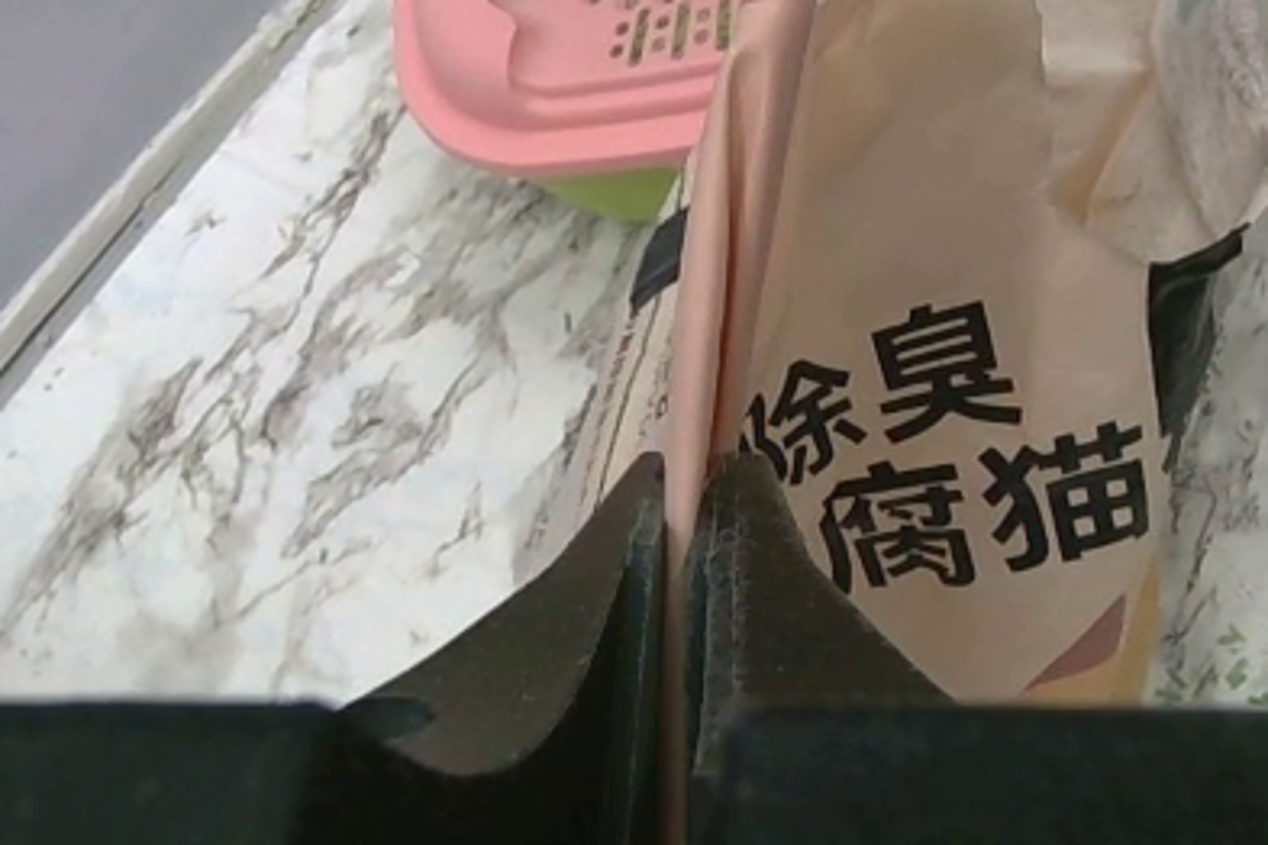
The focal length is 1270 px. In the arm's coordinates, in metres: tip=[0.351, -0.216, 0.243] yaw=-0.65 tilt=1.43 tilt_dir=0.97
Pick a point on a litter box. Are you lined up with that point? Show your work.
Litter box: at (598, 82)
Going straight down, the gripper lands at: (970, 819)
Error right in the image ~ -0.074 m
Error up in the image ~ 0.189 m
Image right, in the arm's axes = (cos(yaw), sin(yaw)) = (cos(-0.65), sin(-0.65)) = (0.796, -0.605)
Image up, in the arm's axes = (-sin(yaw), cos(yaw)) = (0.605, 0.796)
Move = error right * image right + error up * image up = -0.074 * (0.796, -0.605) + 0.189 * (0.605, 0.796) = (0.055, 0.195) m
New position = tip + move = (0.351, -0.216) + (0.055, 0.195) = (0.406, -0.021) m
Length of the move = sqrt(0.055**2 + 0.195**2) = 0.203 m
Lined up (within 0.02 m)? 0.203 >= 0.02, so no
